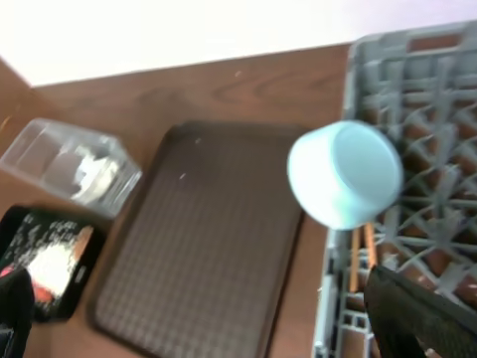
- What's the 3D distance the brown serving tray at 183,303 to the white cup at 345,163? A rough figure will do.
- Approximately 301 millimeters
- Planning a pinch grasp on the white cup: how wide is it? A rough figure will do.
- Approximately 115 millimeters
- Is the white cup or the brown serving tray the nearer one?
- The white cup
